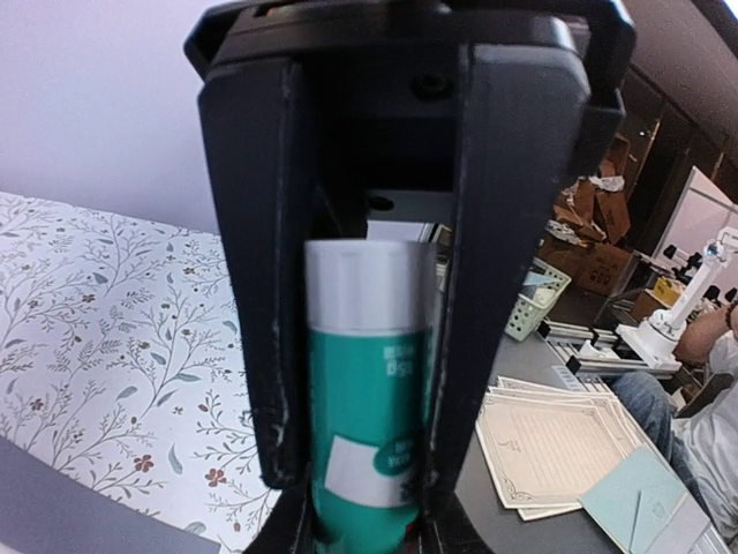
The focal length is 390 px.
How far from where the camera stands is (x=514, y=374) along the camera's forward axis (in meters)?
0.567

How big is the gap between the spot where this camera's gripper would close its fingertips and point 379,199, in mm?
75

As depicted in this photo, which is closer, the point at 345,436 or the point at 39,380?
the point at 345,436

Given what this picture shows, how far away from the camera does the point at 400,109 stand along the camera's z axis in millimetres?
70

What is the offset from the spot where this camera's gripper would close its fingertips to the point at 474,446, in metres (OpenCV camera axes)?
(0.124, 0.147, 0.314)

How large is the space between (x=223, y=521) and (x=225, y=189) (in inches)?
11.58

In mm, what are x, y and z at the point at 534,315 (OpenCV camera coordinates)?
(298, 78, 648)

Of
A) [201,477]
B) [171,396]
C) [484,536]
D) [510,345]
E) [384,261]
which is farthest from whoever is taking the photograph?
[510,345]

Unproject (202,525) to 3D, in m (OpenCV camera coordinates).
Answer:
(-0.125, 0.195, 0.241)

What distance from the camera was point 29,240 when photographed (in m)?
0.454

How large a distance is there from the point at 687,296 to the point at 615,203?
3882mm

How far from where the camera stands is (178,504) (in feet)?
0.814

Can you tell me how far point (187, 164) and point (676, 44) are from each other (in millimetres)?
4101

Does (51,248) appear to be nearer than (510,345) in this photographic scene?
Yes

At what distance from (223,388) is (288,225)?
36.5cm

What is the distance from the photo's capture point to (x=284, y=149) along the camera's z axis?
6.1 centimetres

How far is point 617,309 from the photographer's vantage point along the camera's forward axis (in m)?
2.779

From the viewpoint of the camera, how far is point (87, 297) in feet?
1.349

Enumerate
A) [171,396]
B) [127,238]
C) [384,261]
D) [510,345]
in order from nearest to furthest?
[384,261]
[171,396]
[127,238]
[510,345]

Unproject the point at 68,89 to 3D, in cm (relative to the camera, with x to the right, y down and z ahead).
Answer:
(-55.6, -34.1, 53.8)

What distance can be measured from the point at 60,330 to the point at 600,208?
4.748 m

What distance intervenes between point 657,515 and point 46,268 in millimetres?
876

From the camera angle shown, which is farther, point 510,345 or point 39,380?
point 510,345

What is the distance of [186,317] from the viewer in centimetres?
45.4

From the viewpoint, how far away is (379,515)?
0.062 meters

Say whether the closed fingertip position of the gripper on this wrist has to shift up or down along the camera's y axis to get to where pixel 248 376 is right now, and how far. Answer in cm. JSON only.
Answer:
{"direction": "up", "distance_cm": 3.4}

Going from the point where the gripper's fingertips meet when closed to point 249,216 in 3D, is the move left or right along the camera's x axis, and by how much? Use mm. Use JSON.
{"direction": "left", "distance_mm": 19}
